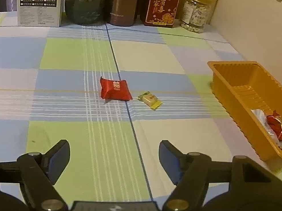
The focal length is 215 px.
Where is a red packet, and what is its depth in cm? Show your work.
Pixel: (116, 88)
Opposite edges: (115, 100), (116, 80)
Span in the image = √((116 − 115)² + (100 − 80)²) = 20 px
Real span ≈ 3.8 cm
Depth = focal length × real span ÷ span in the image = 215 × 3.8 ÷ 20 = 40.9 cm
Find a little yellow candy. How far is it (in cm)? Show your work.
Pixel: (150, 100)
Opposite edges: (141, 94), (159, 107)
Span in the image = √((159 − 141)² + (107 − 94)²) = 22 px
Real span ≈ 4.4 cm
Depth = focal length × real span ÷ span in the image = 215 × 4.4 ÷ 22 = 43.0 cm
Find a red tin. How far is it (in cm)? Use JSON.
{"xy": [162, 3], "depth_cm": 64.5}
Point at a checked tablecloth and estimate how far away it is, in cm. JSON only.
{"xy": [75, 54], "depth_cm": 51.5}
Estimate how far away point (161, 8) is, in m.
0.656
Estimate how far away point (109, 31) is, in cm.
63.1
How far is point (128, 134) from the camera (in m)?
0.355
